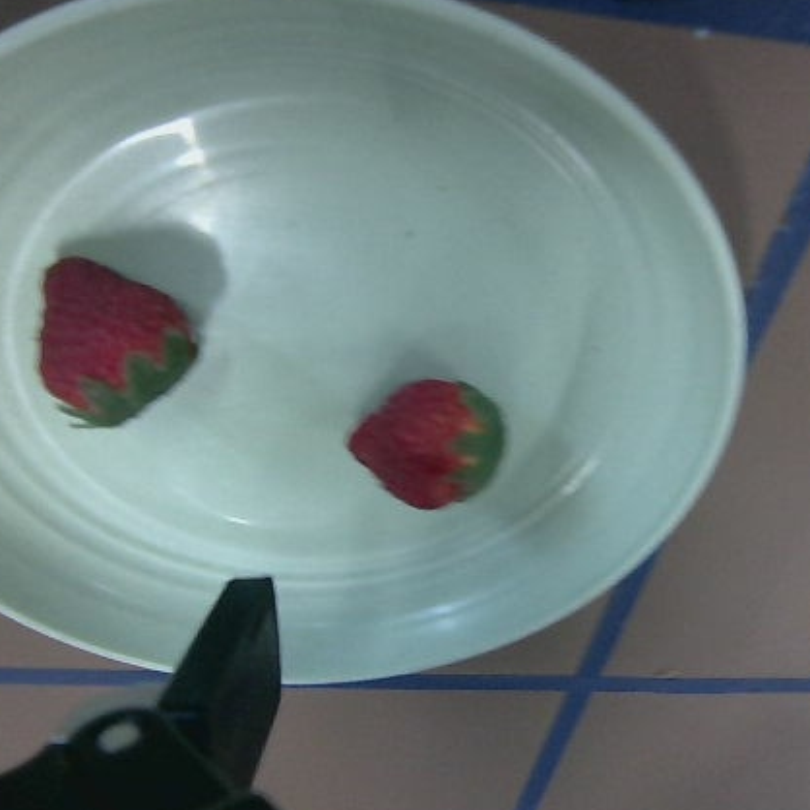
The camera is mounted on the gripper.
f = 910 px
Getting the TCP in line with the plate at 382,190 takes three centimetres left and seven centimetres up.
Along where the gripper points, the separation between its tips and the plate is four centimetres.
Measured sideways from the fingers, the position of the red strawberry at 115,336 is eight centimetres left.
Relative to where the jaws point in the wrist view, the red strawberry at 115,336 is four centimetres up.
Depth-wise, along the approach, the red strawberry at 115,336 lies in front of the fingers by three centimetres.
